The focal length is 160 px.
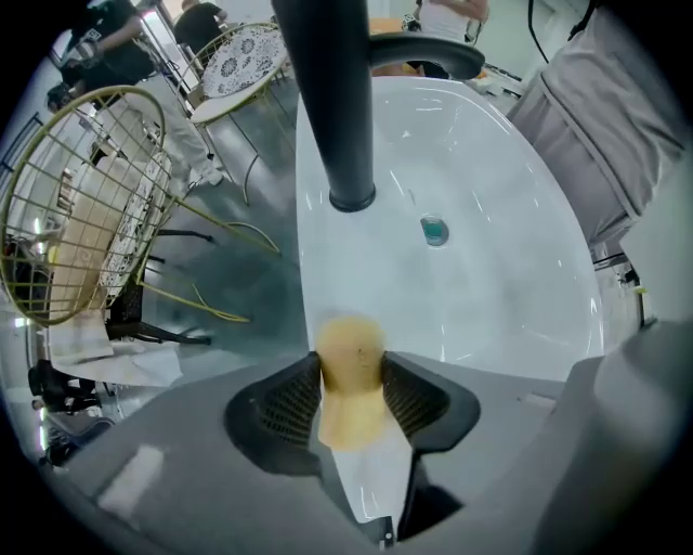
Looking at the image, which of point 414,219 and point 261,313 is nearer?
point 414,219

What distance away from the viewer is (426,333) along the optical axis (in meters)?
0.12

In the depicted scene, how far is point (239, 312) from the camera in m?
0.64

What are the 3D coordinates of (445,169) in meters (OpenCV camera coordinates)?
(0.198, -0.212, 0.274)

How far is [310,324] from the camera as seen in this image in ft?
0.42

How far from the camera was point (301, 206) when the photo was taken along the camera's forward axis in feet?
0.51

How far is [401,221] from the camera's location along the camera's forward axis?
5.94 inches

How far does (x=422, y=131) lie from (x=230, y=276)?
0.89 meters

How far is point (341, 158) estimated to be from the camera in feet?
0.33

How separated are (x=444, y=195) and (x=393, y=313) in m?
0.28

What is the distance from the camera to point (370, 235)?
0.482ft

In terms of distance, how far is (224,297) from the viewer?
658mm

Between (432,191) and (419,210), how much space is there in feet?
0.18

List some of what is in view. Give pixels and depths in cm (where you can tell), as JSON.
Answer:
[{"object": "soap", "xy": [349, 384], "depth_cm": 9.4}, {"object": "faucet", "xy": [335, 108]}, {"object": "drain", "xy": [435, 230], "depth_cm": 27.1}, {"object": "wire chair", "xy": [76, 205]}, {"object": "sink", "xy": [493, 292], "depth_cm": 23.1}]

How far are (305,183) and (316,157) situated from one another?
0.04m

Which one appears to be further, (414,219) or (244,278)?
(244,278)

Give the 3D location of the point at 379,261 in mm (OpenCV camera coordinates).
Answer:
(26, -10, 141)

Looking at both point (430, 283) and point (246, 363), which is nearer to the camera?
point (430, 283)
